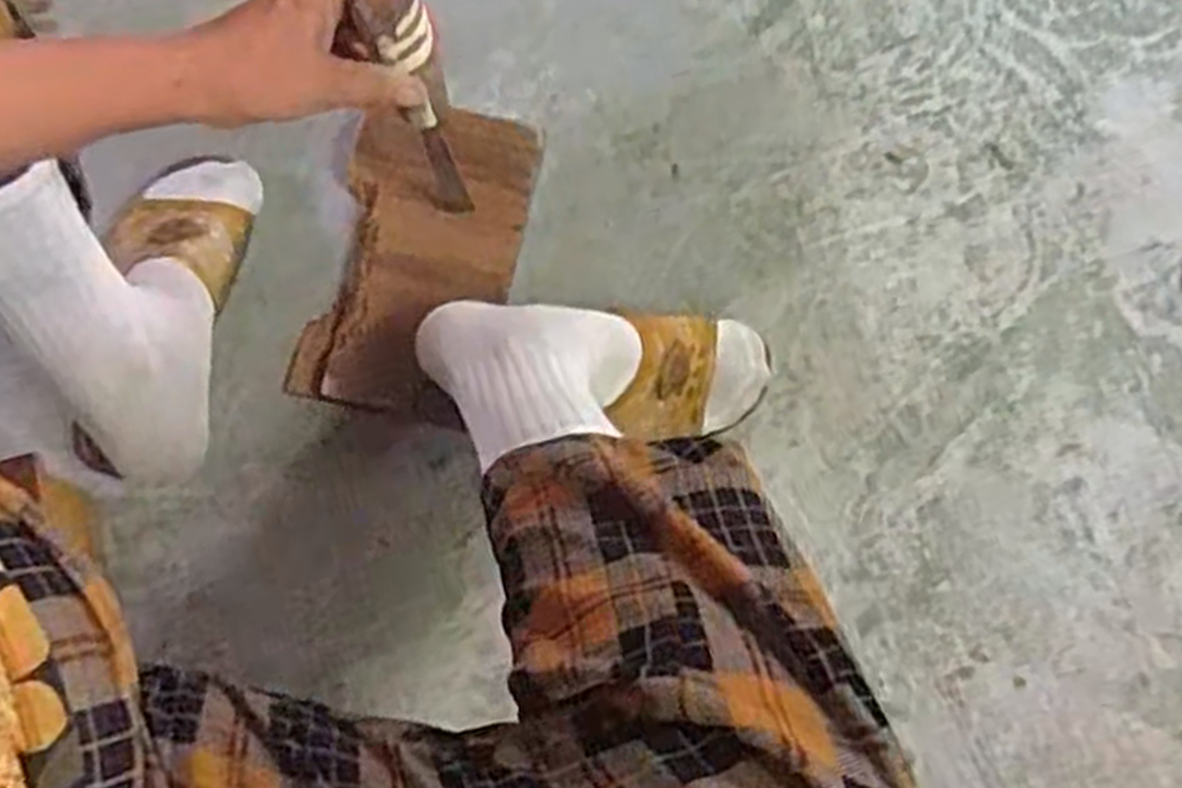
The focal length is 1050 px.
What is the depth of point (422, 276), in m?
0.705
